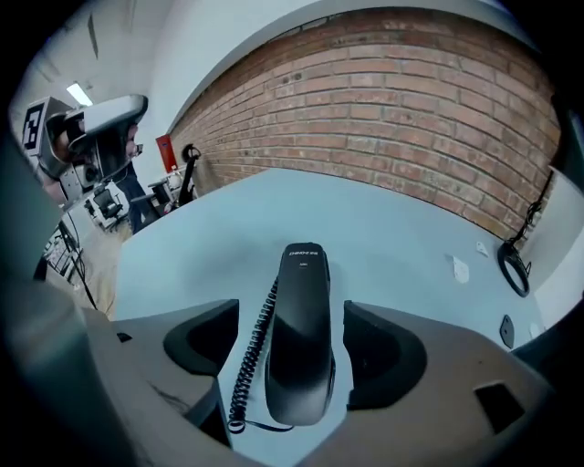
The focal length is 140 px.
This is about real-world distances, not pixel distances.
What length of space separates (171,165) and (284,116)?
1893mm

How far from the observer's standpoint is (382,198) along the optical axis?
1.306ft

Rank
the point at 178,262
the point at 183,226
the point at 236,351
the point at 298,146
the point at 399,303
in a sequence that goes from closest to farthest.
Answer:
the point at 236,351 < the point at 399,303 < the point at 178,262 < the point at 183,226 < the point at 298,146

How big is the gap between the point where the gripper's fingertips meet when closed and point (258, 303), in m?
0.099

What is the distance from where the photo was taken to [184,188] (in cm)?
111.1

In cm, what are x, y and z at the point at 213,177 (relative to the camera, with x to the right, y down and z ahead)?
(-91.3, -64.5, 140.4)

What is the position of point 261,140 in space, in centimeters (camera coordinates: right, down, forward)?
(-18.0, -54.2, 71.2)

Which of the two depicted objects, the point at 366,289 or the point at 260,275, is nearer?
the point at 366,289

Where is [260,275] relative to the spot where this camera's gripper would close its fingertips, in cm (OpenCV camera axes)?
(-4.5, 1.6, 11.3)

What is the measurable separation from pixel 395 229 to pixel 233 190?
56.4 centimetres

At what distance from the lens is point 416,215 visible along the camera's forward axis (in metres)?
0.316

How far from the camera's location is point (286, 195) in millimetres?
441

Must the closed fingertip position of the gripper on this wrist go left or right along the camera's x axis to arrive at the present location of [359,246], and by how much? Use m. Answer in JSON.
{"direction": "right", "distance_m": 0.139}

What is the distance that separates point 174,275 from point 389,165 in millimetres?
692

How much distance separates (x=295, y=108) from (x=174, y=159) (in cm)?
194.2

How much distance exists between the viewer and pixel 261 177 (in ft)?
2.034

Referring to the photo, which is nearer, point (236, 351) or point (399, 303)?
point (236, 351)

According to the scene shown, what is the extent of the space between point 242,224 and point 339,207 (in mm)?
263

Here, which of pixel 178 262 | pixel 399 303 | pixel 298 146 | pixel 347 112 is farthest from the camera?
pixel 298 146

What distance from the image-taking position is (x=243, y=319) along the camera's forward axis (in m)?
0.164

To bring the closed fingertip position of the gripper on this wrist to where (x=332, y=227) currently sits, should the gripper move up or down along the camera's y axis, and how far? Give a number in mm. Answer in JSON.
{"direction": "up", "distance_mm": 65}

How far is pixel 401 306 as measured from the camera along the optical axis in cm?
15.4

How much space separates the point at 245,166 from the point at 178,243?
2.725ft

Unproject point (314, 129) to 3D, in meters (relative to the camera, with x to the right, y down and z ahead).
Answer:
(0.095, -0.444, 0.502)

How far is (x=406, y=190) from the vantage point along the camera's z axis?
1.333 ft

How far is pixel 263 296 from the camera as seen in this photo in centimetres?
19.0

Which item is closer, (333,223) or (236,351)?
(236,351)
